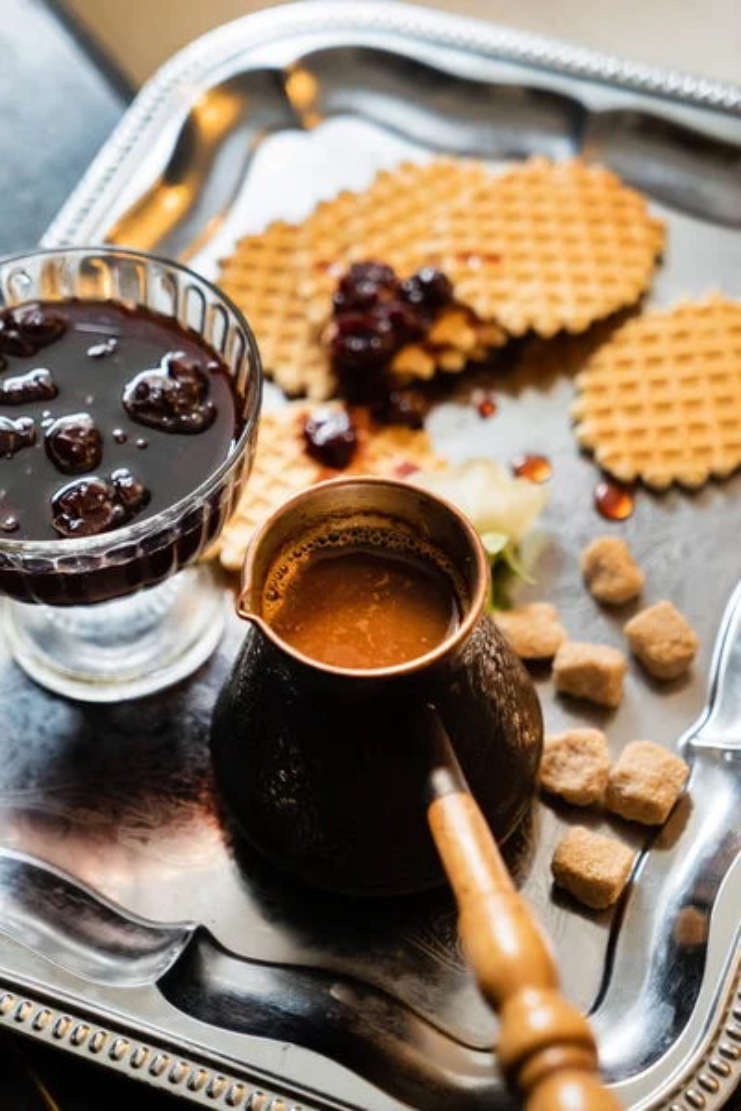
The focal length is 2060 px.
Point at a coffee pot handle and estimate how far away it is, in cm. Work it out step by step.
Location: (510, 956)
Edges: (432, 723), (573, 1108)
Size in pixels = sqrt((573 - 432)^2 + (1108 - 723)^2) = 410 px
Actual size: about 7.5 cm
Depth = focal length * actual size / size in pixels = 2060 * 7.5 / 410 = 37.7 cm
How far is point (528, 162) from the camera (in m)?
0.648
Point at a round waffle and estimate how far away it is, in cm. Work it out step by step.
Location: (556, 247)
Edges: (456, 274), (664, 228)
Size in pixels = sqrt((664 - 456)^2 + (274 - 228)^2) = 213 px
Actual size: about 6.4 cm
Depth = focal length * actual size / size in pixels = 2060 * 6.4 / 213 = 61.9 cm
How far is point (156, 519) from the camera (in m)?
0.482
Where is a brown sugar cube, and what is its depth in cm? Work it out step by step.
Location: (645, 784)
Edges: (627, 817), (664, 748)
Size in pixels = sqrt((664 - 627)^2 + (817 - 748)^2) = 78 px
Actual size: about 1.9 cm
Depth = focal length * actual size / size in pixels = 2060 * 1.9 / 78 = 50.2 cm
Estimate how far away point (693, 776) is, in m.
0.511
